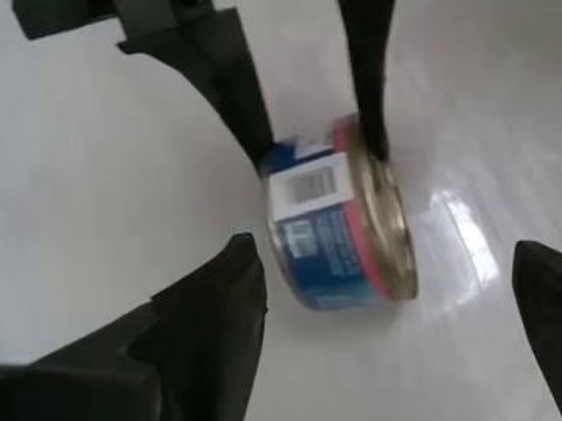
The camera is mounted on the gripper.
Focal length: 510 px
gripper pushed 17 cm where it points... still short of the blue-labelled tin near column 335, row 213? Reply YES or NO.

NO

Measure the sideways offset of the blue-labelled tin from the jaws. (Unit: centimetres)

1.4 cm to the left.

